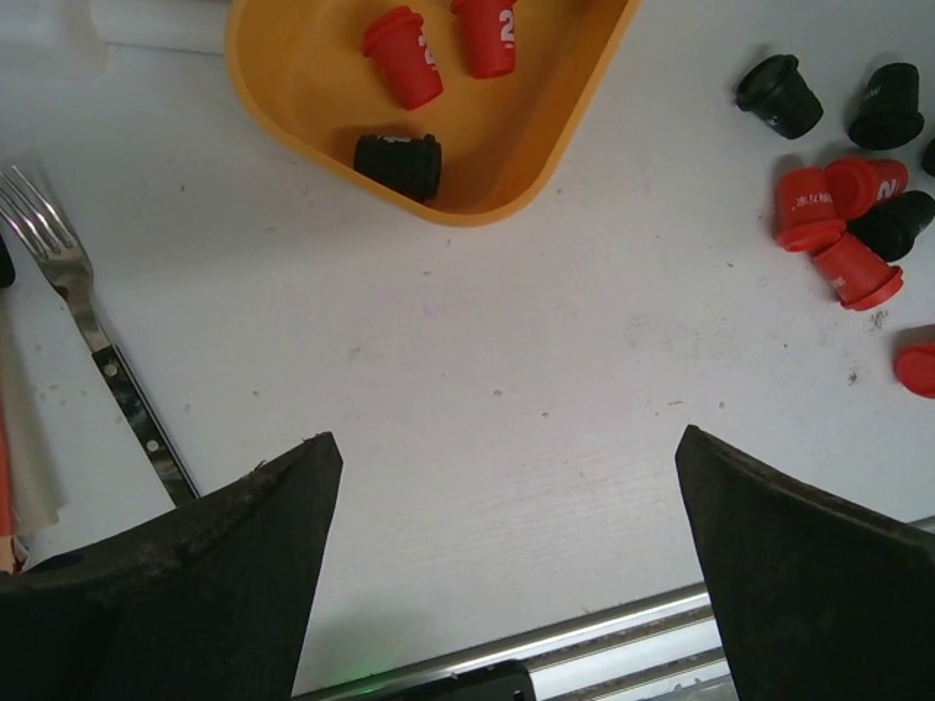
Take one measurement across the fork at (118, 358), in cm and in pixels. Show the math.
Physical span ≈ 17.9 cm
Edge pixels: (6, 173), (181, 460)
Span in pixels = √((181 - 6)² + (460 - 173)²) = 336 px
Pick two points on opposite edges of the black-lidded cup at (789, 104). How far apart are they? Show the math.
Physical span ≈ 4.9 cm
Edge pixels: (753, 68), (812, 127)
Span in pixels = √((812 - 753)² + (127 - 68)²) = 83 px
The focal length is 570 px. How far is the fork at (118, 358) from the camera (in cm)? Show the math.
Distance from the camera = focal length · physical span / span in pixels = 570 · 17.9 / 336 = 30.4 cm
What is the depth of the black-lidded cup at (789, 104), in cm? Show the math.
Distance from the camera = focal length · physical span / span in pixels = 570 · 4.9 / 83 = 33.7 cm
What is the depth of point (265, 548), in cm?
9.6
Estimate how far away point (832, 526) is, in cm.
7.9
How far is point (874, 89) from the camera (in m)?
0.342
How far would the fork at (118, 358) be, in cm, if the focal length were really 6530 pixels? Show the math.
Distance from the camera = focal length · physical span / span in pixels = 6530 · 17.9 / 336 = 347.9 cm
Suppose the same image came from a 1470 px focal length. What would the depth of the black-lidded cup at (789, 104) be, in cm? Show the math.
Distance from the camera = focal length · physical span / span in pixels = 1470 · 4.9 / 83 = 86.8 cm
